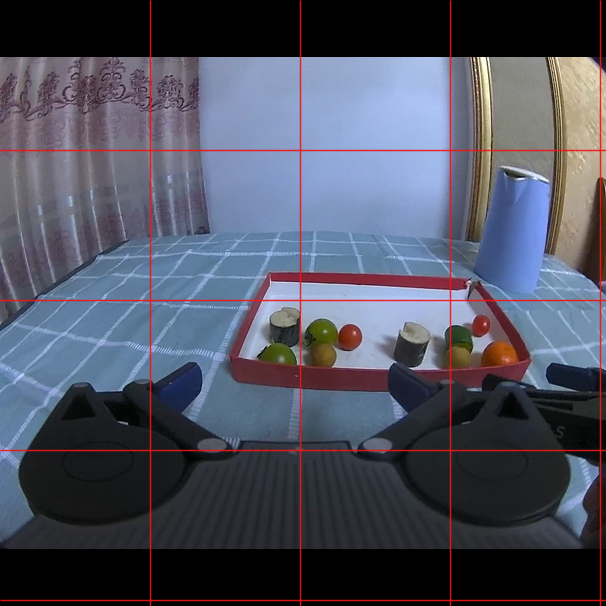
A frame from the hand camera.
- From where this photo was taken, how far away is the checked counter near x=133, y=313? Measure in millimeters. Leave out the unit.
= 374
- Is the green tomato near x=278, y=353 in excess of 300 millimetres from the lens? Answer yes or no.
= no
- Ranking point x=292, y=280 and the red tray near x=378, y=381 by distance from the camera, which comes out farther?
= point x=292, y=280
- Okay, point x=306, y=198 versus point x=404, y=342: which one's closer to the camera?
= point x=404, y=342
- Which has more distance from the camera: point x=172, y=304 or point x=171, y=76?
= point x=171, y=76
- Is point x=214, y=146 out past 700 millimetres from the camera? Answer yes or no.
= yes
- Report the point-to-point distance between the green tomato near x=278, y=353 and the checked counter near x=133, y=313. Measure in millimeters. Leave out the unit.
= 257
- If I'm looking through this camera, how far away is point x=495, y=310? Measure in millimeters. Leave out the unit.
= 311
